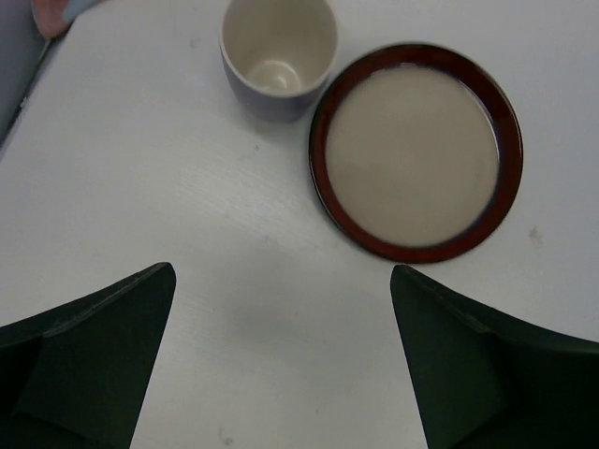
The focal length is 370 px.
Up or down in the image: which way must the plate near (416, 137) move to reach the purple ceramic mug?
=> up
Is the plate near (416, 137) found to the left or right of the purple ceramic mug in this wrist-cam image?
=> right
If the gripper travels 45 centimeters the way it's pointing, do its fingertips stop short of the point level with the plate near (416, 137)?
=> nope
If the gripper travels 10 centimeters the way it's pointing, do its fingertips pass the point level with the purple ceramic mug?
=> nope
